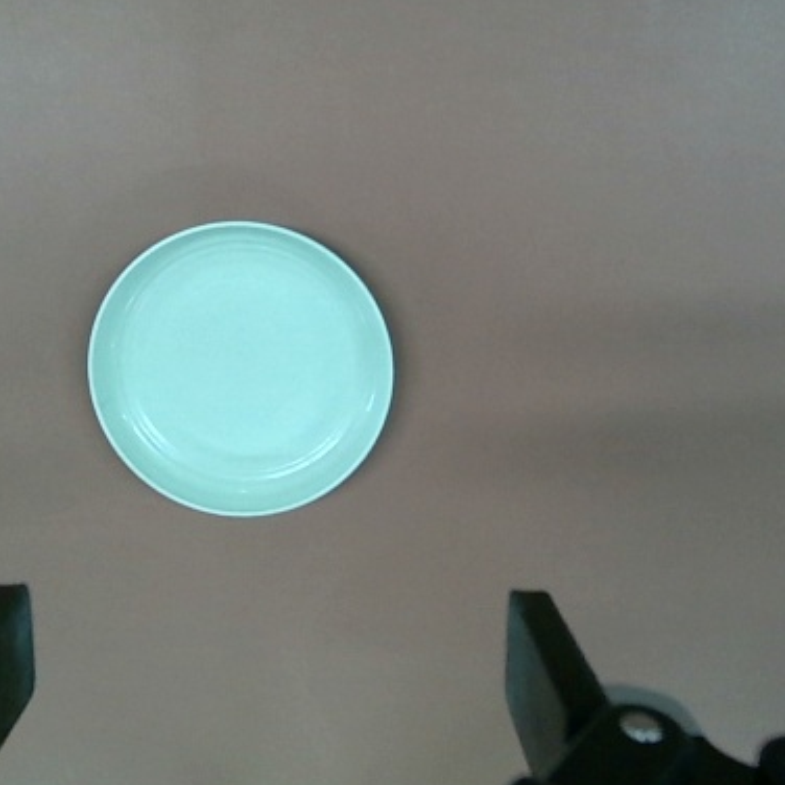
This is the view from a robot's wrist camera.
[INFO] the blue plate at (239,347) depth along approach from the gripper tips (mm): 380
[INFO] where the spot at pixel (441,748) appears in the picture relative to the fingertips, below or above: below
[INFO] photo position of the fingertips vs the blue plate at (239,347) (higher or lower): lower
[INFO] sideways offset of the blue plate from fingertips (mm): left by 47
